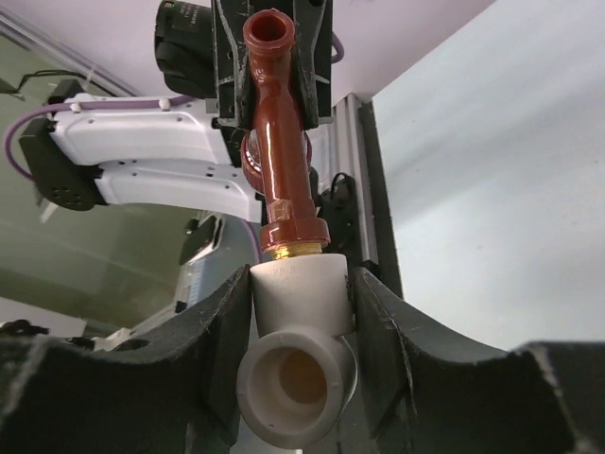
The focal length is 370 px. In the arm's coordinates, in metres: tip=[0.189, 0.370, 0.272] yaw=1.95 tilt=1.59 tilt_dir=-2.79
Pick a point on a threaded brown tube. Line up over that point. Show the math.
Threaded brown tube: at (293, 226)
Where the gripper would land: (303, 271)
Gap right in the image ≈ 0.014 m, ignoring height (the point only appears left of the landing spot because of the viewpoint)
Gap up in the image ≈ 0.003 m
Image right, in the arm's axes = (cos(yaw), sin(yaw)) = (cos(1.95), sin(1.95)) = (-0.370, 0.929)
Image up, in the arm's axes = (-sin(yaw), cos(yaw)) = (-0.929, -0.370)
Move = gap right * image right + gap up * image up = 0.014 * (-0.370, 0.929) + 0.003 * (-0.929, -0.370) = (-0.008, 0.012) m
Target = tip + move = (0.189, 0.370) + (-0.008, 0.012) = (0.181, 0.382) m
Distance to move = sqrt((-0.008)^2 + 0.012^2) = 0.014 m
Lined up to begin with (within 0.02 m)? 0.014 < 0.02, so yes
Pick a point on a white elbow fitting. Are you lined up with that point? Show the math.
White elbow fitting: at (297, 375)
Where the gripper would land: (303, 271)
Gap right in the image ≈ 0.003 m
Gap up in the image ≈ -0.044 m
Image right, in the arm's axes = (cos(yaw), sin(yaw)) = (cos(1.95), sin(1.95)) = (-0.370, 0.929)
Image up, in the arm's axes = (-sin(yaw), cos(yaw)) = (-0.929, -0.370)
Move = gap right * image right + gap up * image up = 0.003 * (-0.370, 0.929) + (-0.044) * (-0.929, -0.370) = (0.040, 0.019) m
Target = tip + move = (0.189, 0.370) + (0.040, 0.019) = (0.229, 0.389) m
Distance to move = sqrt(0.040^2 + 0.019^2) = 0.044 m
Lined up (within 0.02 m)? 0.044 >= 0.02, so no
